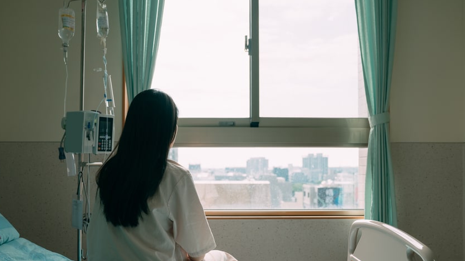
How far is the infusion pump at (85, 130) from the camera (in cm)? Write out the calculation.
Edges: (64, 132), (113, 132)
Physical span ≈ 26.2 cm
Apparent span = 113 − 64 = 49 px
Focal length ≈ 390 px
Distance from the camera = focal length × physical span / apparent span = 390 × 26.2 / 49 = 208.5 cm
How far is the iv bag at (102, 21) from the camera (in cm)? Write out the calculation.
Edges: (102, 2), (102, 38)
Physical span ≈ 20.7 cm
Apparent span = 38 − 2 = 36 px
Distance from the camera = focal length × physical span / apparent span = 390 × 20.7 / 36 = 224.2 cm
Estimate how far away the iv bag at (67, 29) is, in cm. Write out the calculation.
Edges: (68, 7), (66, 46)
Physical span ≈ 21.9 cm
Apparent span = √((68 − 66)² + (46 − 7)²) = 39 px
Distance from the camera = focal length × physical span / apparent span = 390 × 21.9 / 39 = 219.0 cm
